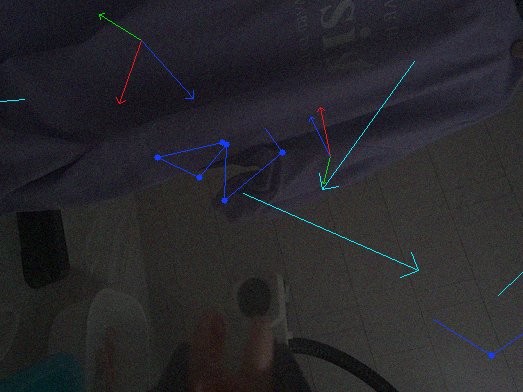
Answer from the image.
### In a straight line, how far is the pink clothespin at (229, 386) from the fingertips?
1.5 cm

